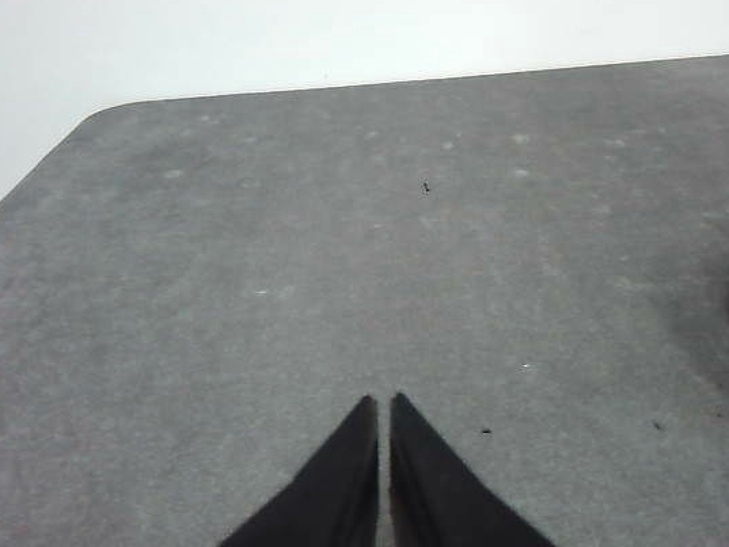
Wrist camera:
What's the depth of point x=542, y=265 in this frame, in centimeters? 36.9 cm
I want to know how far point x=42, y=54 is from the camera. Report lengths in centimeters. 67.1 cm
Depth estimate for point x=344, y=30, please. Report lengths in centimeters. 66.5 cm
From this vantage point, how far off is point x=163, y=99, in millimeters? 702 mm
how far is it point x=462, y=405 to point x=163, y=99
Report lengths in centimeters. 56.3 cm
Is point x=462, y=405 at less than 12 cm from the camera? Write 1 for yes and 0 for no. 0
